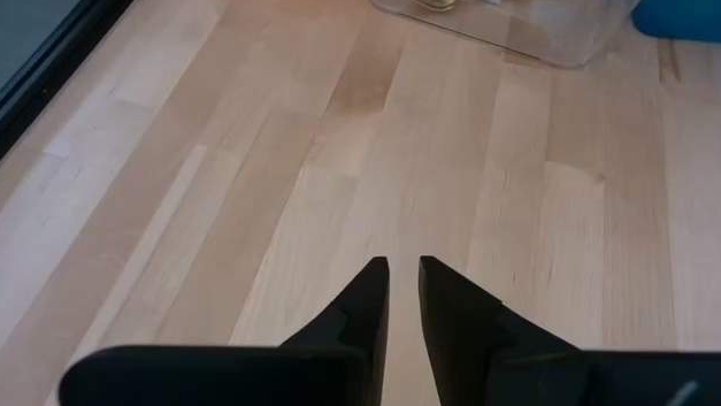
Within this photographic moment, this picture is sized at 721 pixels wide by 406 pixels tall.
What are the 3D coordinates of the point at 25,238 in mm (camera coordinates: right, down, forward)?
(-249, 27, 278)

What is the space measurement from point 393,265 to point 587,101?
0.228 m

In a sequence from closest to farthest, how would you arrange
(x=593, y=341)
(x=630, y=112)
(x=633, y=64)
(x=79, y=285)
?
(x=593, y=341), (x=79, y=285), (x=630, y=112), (x=633, y=64)

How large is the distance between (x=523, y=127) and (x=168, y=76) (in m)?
0.321

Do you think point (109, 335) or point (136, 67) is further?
point (136, 67)

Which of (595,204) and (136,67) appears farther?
(136,67)

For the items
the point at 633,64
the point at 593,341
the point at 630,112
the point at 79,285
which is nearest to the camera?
the point at 593,341

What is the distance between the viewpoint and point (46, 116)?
0.326 meters

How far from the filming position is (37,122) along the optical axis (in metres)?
0.324

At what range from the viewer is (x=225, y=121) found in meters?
0.321

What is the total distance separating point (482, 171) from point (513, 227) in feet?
0.164

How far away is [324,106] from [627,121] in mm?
260

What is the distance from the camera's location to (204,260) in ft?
0.879

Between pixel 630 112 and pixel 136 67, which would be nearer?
pixel 630 112

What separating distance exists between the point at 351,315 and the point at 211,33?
1.250 ft

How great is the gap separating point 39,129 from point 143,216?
0.137 m

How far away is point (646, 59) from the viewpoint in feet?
1.124

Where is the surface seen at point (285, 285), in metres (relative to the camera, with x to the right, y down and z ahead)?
(-0.052, 0.058, 0.259)

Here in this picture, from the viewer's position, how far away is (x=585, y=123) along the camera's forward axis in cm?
31.3

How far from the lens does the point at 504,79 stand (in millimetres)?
334

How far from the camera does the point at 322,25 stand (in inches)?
14.53

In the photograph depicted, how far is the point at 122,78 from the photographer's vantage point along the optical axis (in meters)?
0.344

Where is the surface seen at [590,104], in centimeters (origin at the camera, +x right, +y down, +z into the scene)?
(20.1, -8.7, 32.1)
